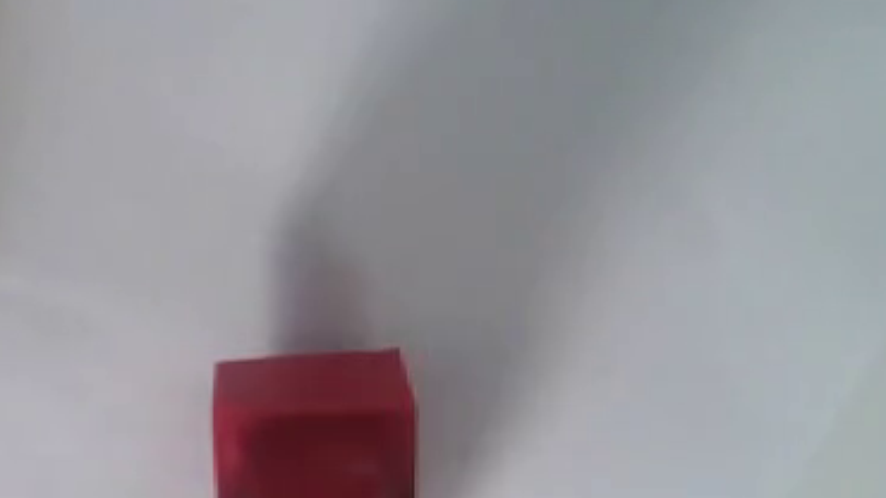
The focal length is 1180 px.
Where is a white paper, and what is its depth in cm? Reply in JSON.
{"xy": [595, 99], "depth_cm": 13.5}
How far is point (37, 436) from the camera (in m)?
0.141
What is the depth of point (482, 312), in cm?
14.1
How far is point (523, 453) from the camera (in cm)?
14.7
